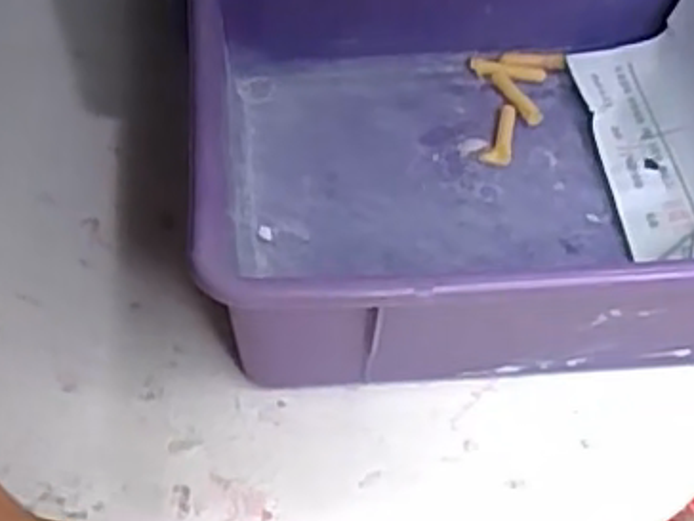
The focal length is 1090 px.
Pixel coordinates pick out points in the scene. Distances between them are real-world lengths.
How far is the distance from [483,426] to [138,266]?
0.118 m

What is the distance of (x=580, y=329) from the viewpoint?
0.298m

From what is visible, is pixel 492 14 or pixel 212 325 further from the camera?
pixel 492 14

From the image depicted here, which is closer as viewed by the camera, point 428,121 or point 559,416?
point 559,416

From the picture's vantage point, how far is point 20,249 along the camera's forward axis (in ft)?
1.138

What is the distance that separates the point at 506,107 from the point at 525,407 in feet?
0.381

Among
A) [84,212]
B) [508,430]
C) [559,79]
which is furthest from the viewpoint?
[559,79]

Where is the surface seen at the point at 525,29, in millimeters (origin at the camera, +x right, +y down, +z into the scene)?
(63, -83, 396)

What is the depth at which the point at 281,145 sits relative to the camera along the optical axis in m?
0.377

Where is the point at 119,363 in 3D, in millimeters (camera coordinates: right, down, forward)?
(-68, 31, 321)

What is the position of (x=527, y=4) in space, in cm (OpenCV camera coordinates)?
(6.3, -9.0, 39.0)

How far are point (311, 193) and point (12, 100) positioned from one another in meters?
0.126

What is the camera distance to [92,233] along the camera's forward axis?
354 mm

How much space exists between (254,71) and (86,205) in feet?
0.263

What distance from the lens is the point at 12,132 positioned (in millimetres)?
384

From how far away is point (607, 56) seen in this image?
394mm

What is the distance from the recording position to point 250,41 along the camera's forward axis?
38.5 centimetres

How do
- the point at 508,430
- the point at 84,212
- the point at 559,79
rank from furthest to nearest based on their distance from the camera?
the point at 559,79 > the point at 84,212 > the point at 508,430

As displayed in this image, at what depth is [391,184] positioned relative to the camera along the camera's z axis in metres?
0.365

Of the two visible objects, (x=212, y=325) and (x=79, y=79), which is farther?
(x=79, y=79)

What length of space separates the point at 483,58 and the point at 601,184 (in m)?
0.067

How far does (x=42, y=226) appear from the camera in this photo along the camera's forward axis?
13.99 inches

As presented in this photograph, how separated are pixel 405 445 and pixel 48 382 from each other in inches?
4.15
